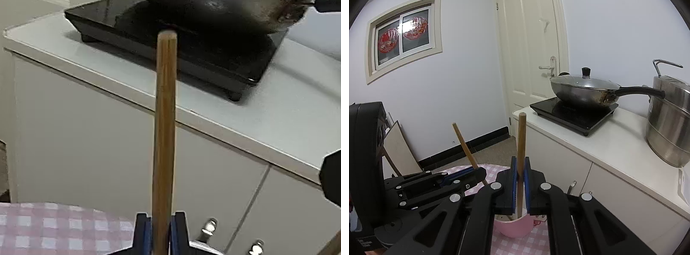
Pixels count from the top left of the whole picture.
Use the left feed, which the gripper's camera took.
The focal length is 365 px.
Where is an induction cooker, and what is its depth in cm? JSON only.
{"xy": [187, 41], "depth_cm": 47.5}
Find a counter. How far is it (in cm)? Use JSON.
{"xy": [273, 117], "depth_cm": 43.9}
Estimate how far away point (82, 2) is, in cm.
97.7
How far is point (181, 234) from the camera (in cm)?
10.8
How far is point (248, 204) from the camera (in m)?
0.426
